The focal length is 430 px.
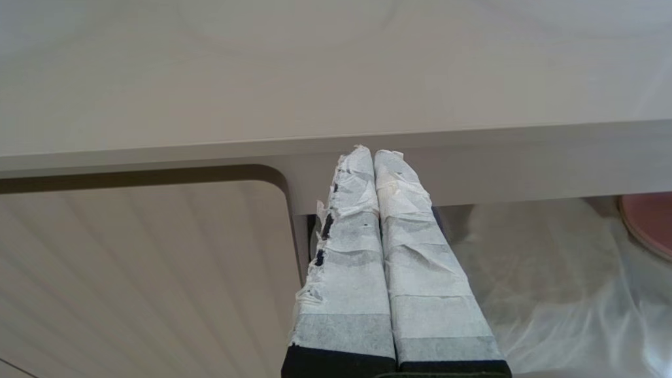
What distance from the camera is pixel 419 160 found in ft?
1.020

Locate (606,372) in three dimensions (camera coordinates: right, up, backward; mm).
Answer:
(467, -316, -728)

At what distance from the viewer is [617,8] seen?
396 millimetres

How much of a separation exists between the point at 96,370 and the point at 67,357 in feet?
0.179

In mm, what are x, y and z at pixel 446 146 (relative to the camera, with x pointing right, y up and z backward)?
(77, 30, -298)

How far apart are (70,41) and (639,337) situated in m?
0.874

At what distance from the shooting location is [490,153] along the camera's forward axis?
1.028ft

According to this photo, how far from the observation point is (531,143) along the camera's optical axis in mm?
309

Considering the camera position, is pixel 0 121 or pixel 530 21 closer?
pixel 0 121

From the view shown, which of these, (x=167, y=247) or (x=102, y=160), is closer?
(x=102, y=160)

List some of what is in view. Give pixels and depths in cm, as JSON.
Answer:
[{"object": "white gauzy cloth", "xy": [572, 289], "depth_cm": 67.6}]

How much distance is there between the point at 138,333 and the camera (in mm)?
507

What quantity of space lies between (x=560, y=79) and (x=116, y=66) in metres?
0.351

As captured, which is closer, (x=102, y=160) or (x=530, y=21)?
(x=102, y=160)

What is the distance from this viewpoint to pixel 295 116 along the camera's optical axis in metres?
0.302

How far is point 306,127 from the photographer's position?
29.5 centimetres

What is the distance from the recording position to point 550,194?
0.373m

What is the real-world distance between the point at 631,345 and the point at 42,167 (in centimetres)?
84.0
